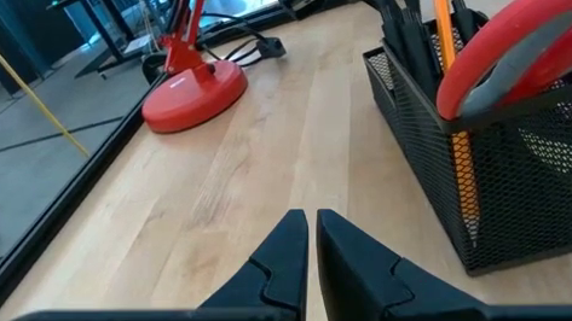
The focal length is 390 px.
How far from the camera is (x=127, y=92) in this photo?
3.440 m

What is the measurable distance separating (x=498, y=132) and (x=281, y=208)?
6.95 inches

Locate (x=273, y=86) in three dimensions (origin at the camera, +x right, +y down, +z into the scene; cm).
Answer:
(-1.5, -9.3, 48.7)

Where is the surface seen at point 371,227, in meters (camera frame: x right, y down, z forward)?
(0.056, 0.044, 0.259)

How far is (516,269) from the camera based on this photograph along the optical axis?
205mm

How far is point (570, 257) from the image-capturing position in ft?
0.657

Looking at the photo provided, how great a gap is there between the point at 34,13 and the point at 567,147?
17.412 ft

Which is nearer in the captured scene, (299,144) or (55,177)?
(299,144)

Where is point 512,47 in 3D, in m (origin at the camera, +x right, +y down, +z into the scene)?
(0.070, -0.035, 0.123)

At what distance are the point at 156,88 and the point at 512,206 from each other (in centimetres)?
52.3

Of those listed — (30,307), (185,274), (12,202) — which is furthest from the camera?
(12,202)

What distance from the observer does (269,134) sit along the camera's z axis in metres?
0.398

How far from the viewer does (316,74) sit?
470 mm

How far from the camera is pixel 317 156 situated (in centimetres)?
34.1

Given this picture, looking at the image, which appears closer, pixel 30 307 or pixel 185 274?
pixel 185 274

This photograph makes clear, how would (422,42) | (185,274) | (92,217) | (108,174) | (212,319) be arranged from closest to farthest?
(212,319) → (422,42) → (185,274) → (92,217) → (108,174)

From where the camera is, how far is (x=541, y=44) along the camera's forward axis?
124mm

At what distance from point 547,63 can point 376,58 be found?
0.703 ft

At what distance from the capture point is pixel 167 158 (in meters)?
0.435

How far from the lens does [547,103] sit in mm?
149

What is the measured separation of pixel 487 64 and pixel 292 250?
0.308 feet

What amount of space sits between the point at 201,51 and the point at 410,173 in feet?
1.769

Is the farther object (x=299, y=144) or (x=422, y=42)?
(x=299, y=144)
